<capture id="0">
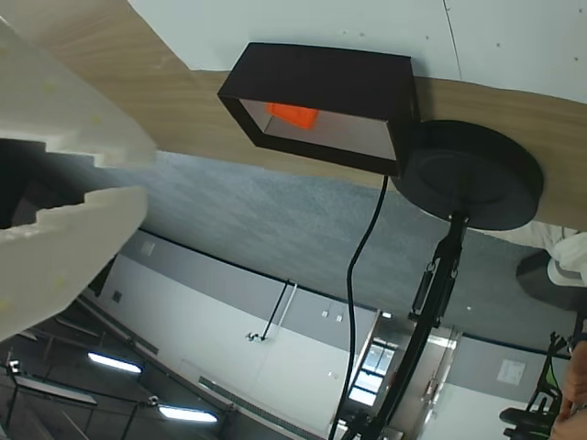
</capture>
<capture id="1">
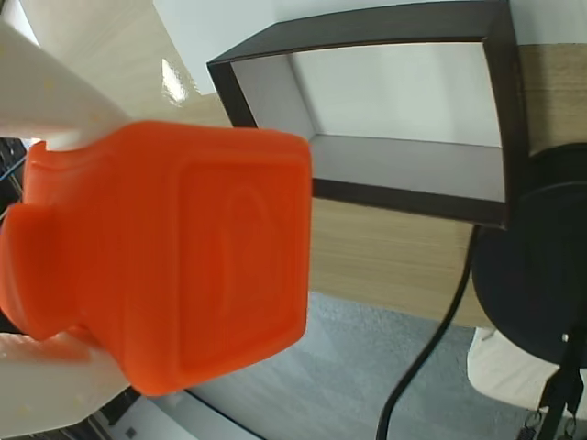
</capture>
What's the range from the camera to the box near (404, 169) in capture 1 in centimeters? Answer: 22.1
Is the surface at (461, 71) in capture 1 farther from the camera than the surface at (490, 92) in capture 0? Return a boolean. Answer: False
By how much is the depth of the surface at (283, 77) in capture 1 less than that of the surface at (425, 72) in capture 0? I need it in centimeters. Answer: 4.6
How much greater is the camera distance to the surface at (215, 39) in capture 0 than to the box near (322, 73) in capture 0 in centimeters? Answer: 6.8
